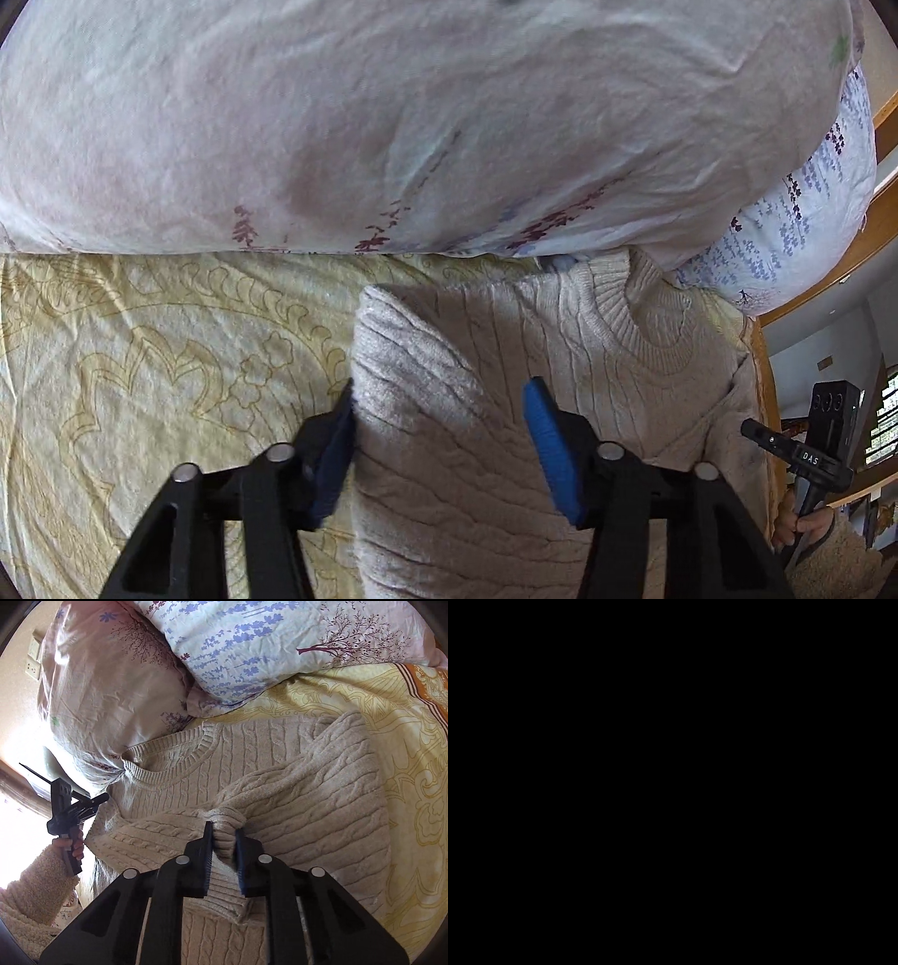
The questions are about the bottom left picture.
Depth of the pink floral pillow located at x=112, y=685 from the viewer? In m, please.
Approx. 0.18 m.
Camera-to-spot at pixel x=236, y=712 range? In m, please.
Approx. 0.22 m.
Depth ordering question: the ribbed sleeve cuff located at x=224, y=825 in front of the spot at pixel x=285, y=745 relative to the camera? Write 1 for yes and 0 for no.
1
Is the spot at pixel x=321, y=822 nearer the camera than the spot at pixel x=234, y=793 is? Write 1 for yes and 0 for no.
1
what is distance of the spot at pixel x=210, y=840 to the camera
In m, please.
Approx. 0.10 m.
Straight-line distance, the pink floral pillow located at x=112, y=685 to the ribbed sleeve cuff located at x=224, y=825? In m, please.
Approx. 0.24 m.
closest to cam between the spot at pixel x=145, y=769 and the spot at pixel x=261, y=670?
The spot at pixel x=261, y=670.
